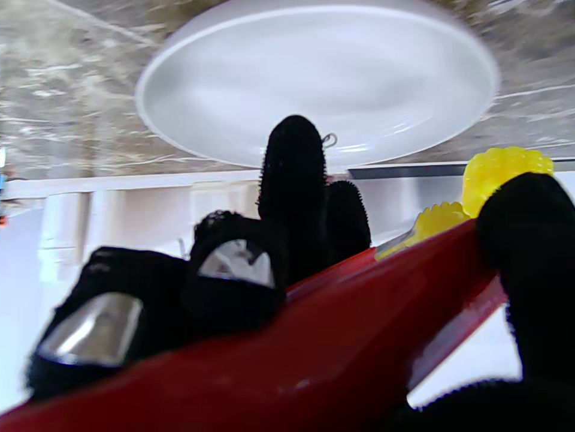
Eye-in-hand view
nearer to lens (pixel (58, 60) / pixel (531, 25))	pixel (531, 25)
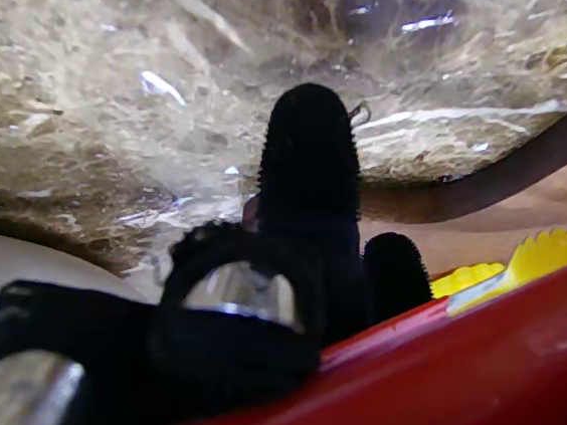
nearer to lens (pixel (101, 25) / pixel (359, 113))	pixel (101, 25)
